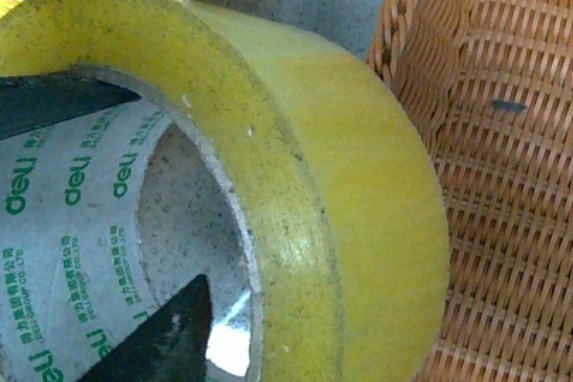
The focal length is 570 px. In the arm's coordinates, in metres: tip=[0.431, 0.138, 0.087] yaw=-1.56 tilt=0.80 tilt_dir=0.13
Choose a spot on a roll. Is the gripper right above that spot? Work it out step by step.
Roll: pixel (269, 170)
Going straight down, the gripper lands at: (384, 288)
Error right in the image ≈ -0.017 m
Error up in the image ≈ 0.016 m
Image right, in the arm's axes = (cos(yaw), sin(yaw)) = (cos(-1.56), sin(-1.56)) = (0.011, -1.000)
Image up, in the arm's axes = (-sin(yaw), cos(yaw)) = (1.000, 0.011)
Move = error right * image right + error up * image up = -0.017 * (0.011, -1.000) + 0.016 * (1.000, 0.011) = (0.016, 0.017) m
New position = tip + move = (0.431, 0.138) + (0.016, 0.017) = (0.447, 0.155) m
Distance to move = sqrt(0.016^2 + 0.017^2) = 0.023 m
Lined up (within 0.02 m)? 0.023 >= 0.02, so no
